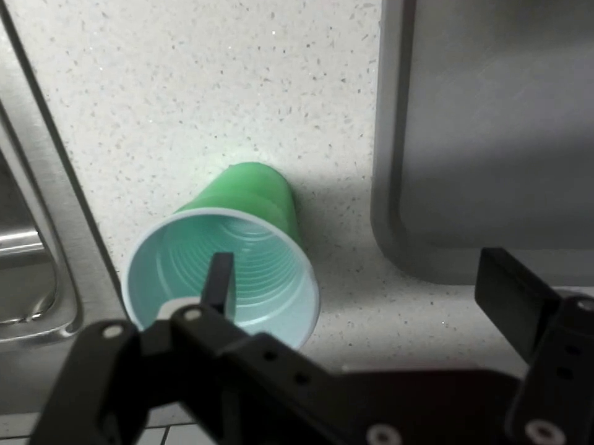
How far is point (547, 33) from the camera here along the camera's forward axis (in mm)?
260

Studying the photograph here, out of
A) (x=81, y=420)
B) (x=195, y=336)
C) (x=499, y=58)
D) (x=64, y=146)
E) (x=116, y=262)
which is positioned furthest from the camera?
(x=116, y=262)

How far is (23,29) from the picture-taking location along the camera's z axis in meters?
0.27

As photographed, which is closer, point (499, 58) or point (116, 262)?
point (499, 58)

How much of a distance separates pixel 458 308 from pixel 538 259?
0.215ft

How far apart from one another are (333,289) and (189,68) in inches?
7.38

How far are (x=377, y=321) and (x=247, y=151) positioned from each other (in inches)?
6.55

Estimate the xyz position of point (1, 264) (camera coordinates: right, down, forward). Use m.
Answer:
(-0.312, 0.045, 0.460)

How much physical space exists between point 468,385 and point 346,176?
0.22 m

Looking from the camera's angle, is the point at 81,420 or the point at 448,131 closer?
the point at 81,420

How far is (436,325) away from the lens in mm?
355

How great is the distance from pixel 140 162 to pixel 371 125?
0.514 feet

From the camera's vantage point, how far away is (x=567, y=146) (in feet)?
0.95

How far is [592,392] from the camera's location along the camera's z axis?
0.08m

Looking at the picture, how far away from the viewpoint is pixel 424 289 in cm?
34.1

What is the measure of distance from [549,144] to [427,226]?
8.8 cm

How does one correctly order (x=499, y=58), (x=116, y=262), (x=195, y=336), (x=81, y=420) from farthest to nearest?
(x=116, y=262) > (x=499, y=58) > (x=195, y=336) > (x=81, y=420)

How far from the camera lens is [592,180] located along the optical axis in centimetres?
29.8

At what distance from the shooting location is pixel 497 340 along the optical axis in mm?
359

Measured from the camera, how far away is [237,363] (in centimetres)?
9.0

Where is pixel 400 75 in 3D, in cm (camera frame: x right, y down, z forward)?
(6.0, -8.5, 26.5)

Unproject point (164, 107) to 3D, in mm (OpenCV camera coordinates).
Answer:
(-86, -74, 288)

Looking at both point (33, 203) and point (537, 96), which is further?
point (33, 203)
